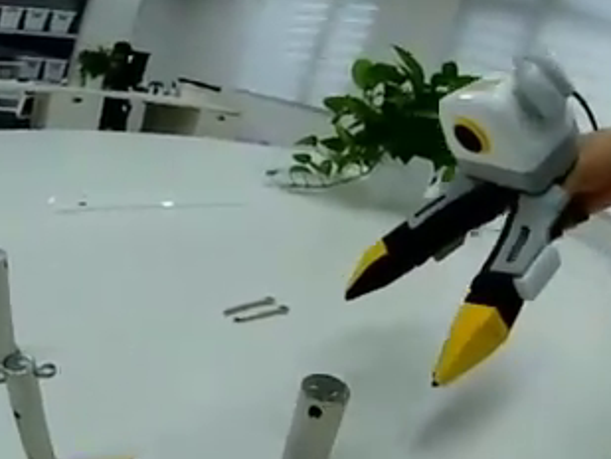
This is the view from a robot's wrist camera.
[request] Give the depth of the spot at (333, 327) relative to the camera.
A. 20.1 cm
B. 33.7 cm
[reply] B
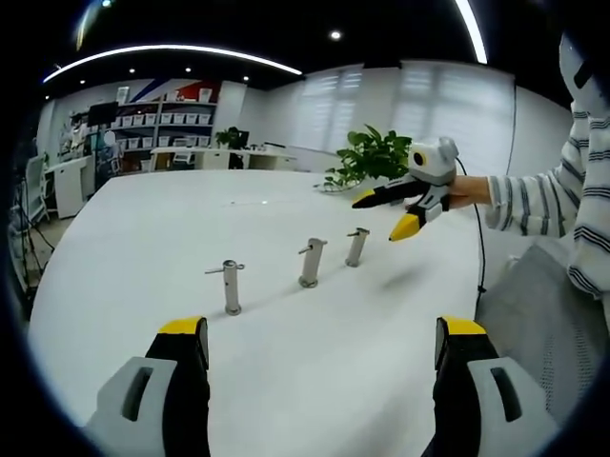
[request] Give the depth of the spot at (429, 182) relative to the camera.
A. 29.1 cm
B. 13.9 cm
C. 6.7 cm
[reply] A
